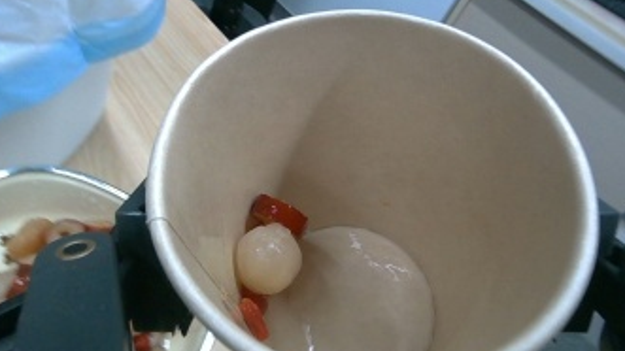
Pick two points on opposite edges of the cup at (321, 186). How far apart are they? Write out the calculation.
True span ≈ 7.5 cm
Opposite edges: (148, 186), (593, 186)
Apparent span = 593 - 148 = 445 px
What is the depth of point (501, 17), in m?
1.31
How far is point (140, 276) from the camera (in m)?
0.07
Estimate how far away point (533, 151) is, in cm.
8.1
